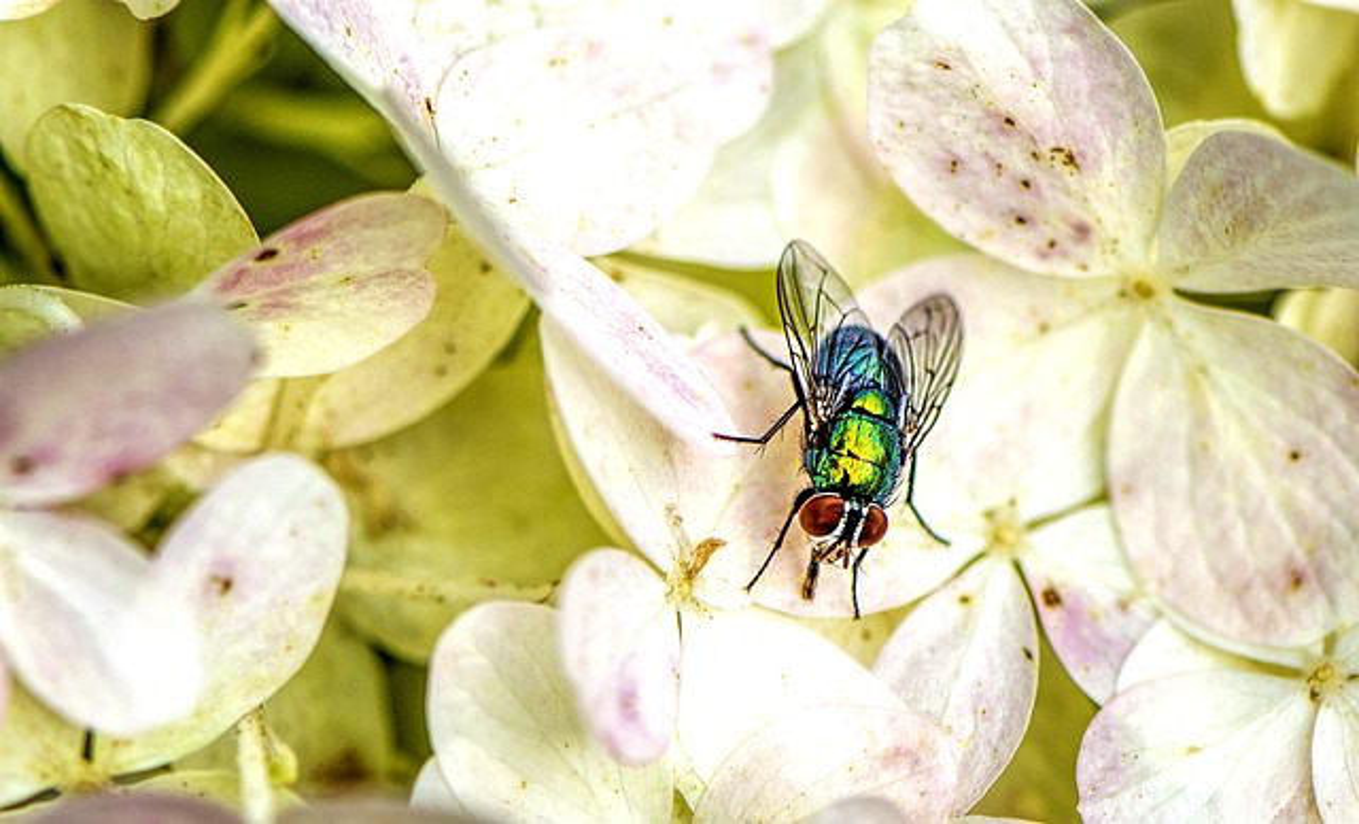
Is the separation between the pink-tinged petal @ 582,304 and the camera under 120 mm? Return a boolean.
True

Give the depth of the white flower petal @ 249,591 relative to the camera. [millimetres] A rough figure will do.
66 mm.

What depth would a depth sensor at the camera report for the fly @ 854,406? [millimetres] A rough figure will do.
77 mm.

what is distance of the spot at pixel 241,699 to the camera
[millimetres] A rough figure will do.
67 mm.

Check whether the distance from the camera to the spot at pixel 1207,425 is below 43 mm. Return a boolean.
False

